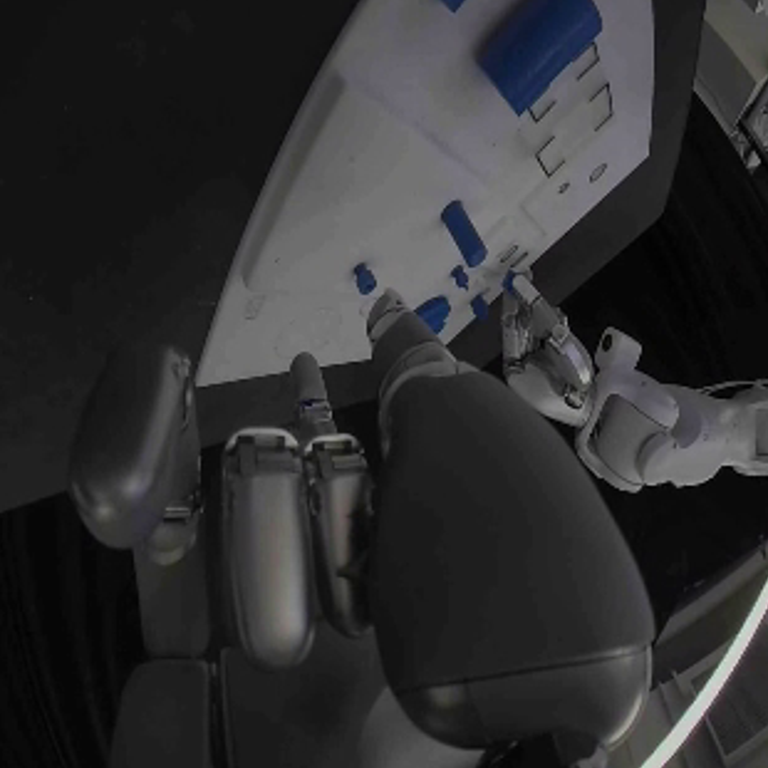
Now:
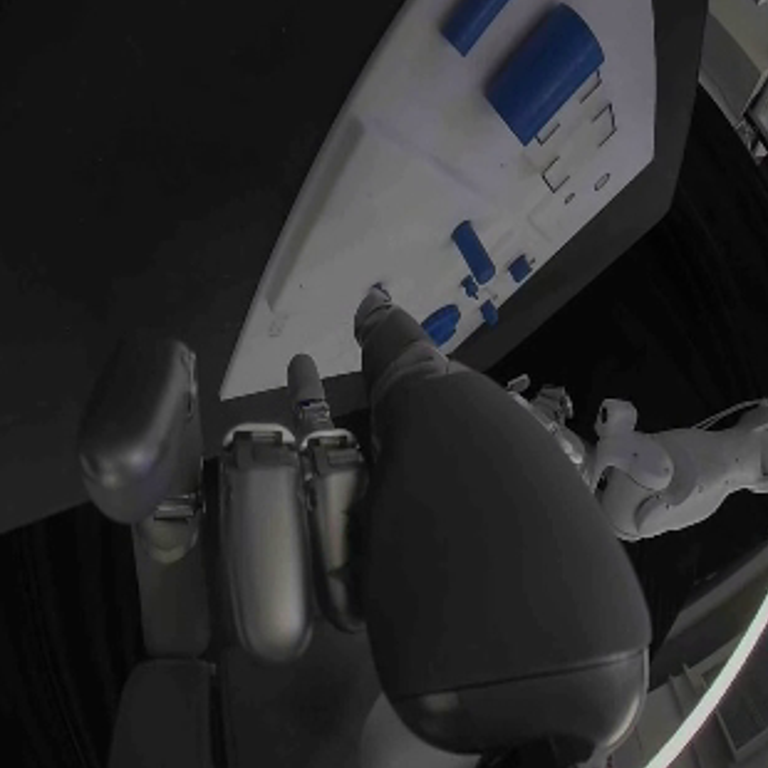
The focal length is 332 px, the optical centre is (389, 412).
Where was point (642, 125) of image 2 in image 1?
[640, 114]
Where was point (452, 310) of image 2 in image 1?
[441, 302]
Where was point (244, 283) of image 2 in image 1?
[218, 257]
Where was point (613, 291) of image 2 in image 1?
[605, 294]
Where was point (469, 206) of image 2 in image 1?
[459, 184]
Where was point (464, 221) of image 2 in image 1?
[454, 201]
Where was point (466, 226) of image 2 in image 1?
[457, 206]
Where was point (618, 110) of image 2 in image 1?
[615, 92]
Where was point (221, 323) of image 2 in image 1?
[195, 301]
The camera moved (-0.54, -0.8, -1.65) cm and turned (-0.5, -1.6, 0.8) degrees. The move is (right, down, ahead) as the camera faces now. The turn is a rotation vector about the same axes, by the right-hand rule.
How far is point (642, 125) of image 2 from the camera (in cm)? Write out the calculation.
In image 1: (640, 114)
Lens distortion: too large to triangulate
Depth ≈ 22.1 cm
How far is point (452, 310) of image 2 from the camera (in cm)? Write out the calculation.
In image 1: (441, 302)
Lens distortion: too large to triangulate
Depth ≈ 37.2 cm
